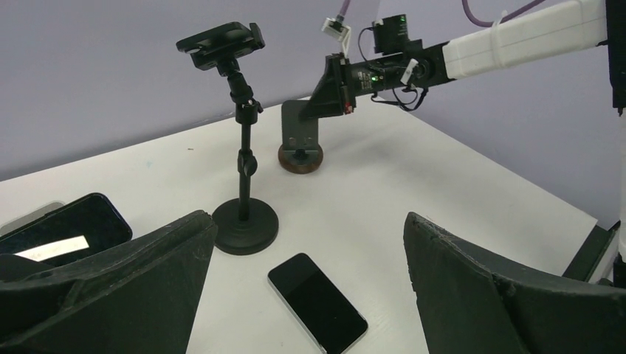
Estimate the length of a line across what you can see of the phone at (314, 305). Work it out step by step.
Real size: about 7.0 cm
Opposite edges: (297, 319), (337, 288)
Size in pixels = sqrt((337 - 297)^2 + (319 - 288)^2) = 51 px
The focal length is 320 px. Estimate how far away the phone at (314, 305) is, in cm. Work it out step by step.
Depth = focal length * real size / size in pixels = 320 * 7.0 / 51 = 43.9 cm
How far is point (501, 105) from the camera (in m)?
0.746
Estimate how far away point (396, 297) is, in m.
0.462
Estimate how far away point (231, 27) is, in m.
0.330
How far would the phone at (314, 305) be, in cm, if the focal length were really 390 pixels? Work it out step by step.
Depth = focal length * real size / size in pixels = 390 * 7.0 / 51 = 53.5 cm
